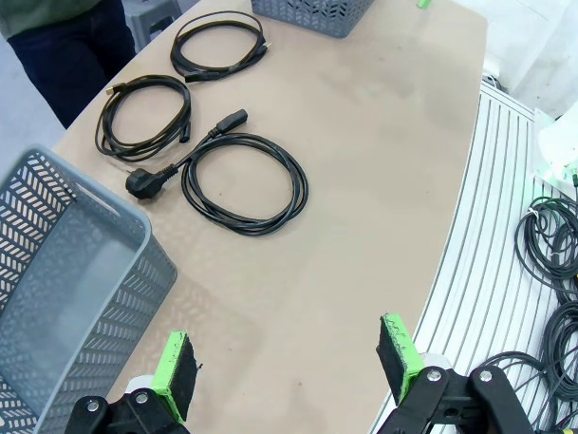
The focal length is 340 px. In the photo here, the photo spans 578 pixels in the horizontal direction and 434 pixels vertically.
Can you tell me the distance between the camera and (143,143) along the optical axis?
441 millimetres

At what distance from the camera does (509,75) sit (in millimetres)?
1176

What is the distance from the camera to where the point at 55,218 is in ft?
1.32

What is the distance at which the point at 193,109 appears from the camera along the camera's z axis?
490 millimetres

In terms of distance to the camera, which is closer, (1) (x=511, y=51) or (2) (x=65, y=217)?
(2) (x=65, y=217)

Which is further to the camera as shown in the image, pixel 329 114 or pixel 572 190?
pixel 572 190

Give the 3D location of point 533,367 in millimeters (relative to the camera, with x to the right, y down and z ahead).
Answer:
(454, 274, 473)

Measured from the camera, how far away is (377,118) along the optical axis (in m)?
0.49

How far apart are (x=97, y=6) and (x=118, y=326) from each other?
0.69 m

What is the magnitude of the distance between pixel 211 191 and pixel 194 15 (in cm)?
41.9

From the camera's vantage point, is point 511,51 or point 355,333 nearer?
point 355,333

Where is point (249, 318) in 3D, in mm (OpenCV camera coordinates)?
(-45, 115, 373)

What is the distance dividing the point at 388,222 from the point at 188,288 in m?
0.26

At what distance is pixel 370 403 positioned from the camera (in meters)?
0.34

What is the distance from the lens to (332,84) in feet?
1.70

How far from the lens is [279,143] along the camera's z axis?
18.41 inches

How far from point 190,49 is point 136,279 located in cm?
44.3
